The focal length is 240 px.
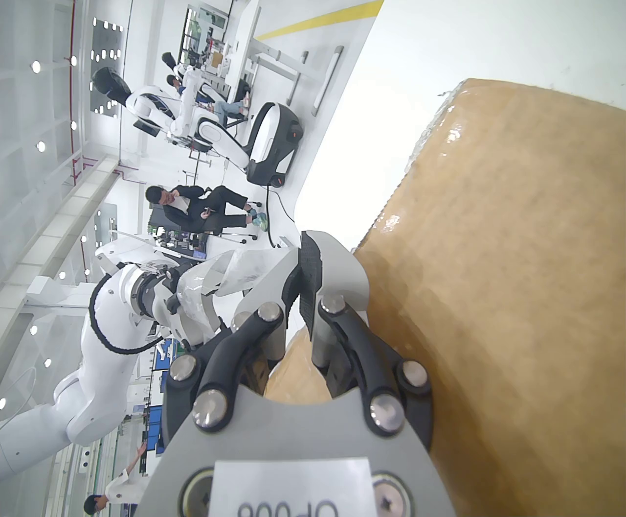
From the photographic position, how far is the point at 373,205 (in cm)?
33.2

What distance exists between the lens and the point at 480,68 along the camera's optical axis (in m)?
0.21

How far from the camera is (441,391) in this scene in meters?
0.07

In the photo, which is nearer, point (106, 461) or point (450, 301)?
point (450, 301)

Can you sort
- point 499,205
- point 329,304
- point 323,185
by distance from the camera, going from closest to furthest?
1. point 499,205
2. point 329,304
3. point 323,185

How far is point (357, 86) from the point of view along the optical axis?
39.7cm

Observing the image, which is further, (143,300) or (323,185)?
(323,185)

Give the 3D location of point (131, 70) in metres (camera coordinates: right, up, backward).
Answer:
(-4.005, 4.016, -4.974)

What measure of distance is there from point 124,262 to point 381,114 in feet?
1.32

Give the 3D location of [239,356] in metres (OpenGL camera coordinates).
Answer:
(-0.020, -0.032, -0.067)

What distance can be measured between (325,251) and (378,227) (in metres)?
0.02

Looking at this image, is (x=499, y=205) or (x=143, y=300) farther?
(x=143, y=300)

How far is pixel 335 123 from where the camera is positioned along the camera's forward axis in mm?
441

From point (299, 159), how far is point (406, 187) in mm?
1954

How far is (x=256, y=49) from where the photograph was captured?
60.05 inches

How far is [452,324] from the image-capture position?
0.220ft

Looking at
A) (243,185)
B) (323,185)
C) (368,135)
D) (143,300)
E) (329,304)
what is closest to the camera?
(329,304)

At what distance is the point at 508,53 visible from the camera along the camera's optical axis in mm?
192

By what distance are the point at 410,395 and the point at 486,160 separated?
69mm

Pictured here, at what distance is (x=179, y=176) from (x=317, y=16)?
5.44 m

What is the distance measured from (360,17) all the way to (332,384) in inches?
84.15

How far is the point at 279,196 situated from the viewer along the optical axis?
84.01 inches

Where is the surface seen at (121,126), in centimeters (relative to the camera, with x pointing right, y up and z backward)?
(-464.3, 302.0, -558.0)
